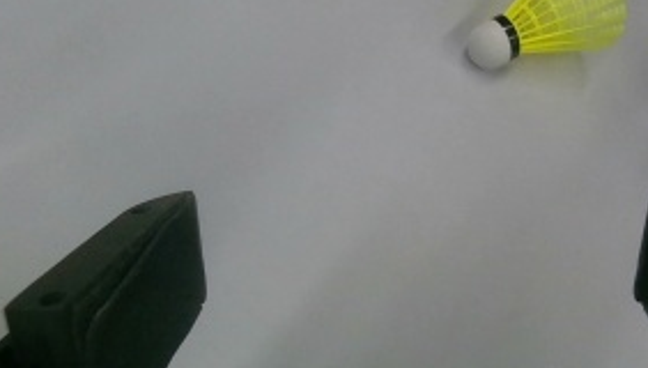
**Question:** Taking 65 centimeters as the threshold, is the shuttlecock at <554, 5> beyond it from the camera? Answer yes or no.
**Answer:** No.

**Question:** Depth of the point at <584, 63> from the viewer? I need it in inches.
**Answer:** The point at <584, 63> lies at roughly 11.9 inches from the camera.

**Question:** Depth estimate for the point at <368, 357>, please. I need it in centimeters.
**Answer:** The point at <368, 357> lies at roughly 21.9 centimeters from the camera.

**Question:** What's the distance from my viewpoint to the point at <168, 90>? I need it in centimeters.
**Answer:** Along the camera's viewing axis, the point at <168, 90> is 24.4 centimeters out.

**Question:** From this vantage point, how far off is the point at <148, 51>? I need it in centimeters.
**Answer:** The point at <148, 51> appears at a camera distance of 24.9 centimeters.

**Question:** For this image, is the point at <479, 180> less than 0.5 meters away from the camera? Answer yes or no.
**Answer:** Yes.

